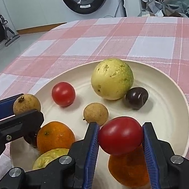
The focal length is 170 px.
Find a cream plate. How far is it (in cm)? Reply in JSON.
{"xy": [179, 100], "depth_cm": 16.6}
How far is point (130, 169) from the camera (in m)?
0.113
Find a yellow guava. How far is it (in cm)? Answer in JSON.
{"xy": [112, 78], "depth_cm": 17.8}
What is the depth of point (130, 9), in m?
1.254
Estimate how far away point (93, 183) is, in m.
0.136
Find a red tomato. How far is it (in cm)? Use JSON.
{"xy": [120, 135], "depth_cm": 10.5}
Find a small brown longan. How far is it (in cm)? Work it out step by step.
Location: (96, 113)
Edge pixels: (83, 110), (108, 116)
Size in the image = √((108 - 83)² + (116 - 110)²) = 26 px
Real size ≈ 2.7 cm
Distance from the camera = focal length × real size / size in the image = 170 × 2.7 / 26 = 17.7 cm
